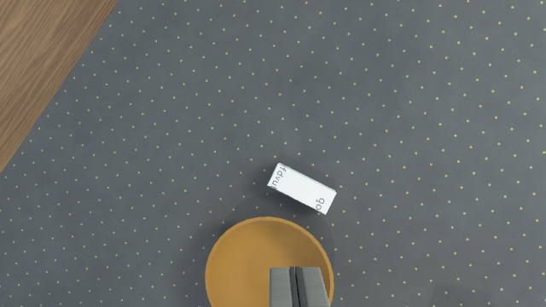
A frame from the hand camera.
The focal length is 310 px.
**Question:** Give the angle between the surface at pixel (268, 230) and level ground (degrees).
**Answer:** about 40°

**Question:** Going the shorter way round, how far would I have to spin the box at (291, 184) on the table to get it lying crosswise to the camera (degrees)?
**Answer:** about 26°

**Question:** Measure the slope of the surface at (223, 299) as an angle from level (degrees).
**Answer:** about 58°

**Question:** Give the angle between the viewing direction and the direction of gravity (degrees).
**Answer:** about 7°

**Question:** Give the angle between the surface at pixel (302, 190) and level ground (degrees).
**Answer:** about 0°

